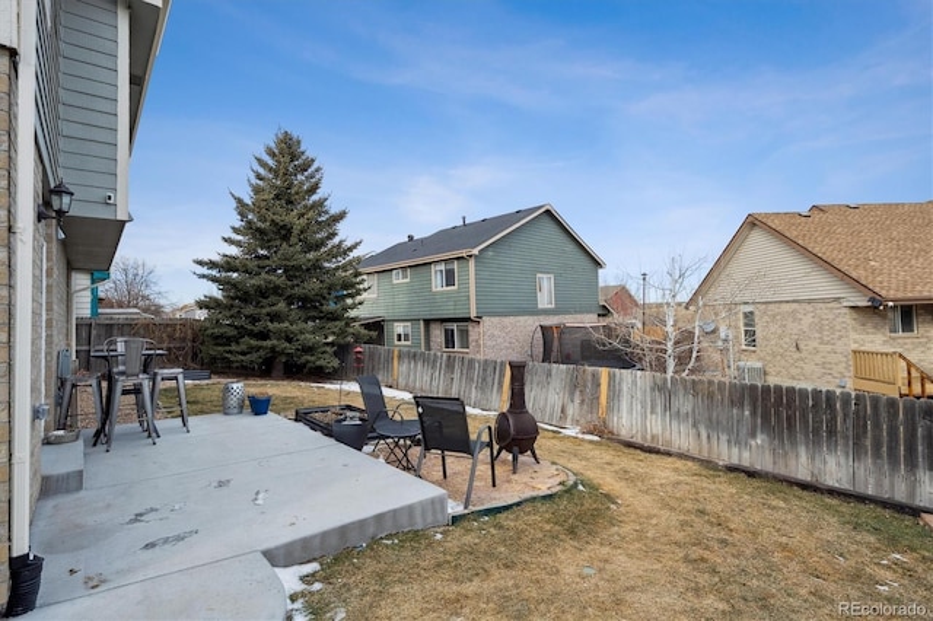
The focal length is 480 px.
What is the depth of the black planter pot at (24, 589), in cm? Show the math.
Edge pixels: (27, 552), (20, 615)
Real span ≈ 30.5 cm
Span in the image = √((27 − 20)² + (615 − 552)²) = 63 px
Depth = focal length × real span / span in the image = 480 × 30.5 / 63 = 232.4 cm
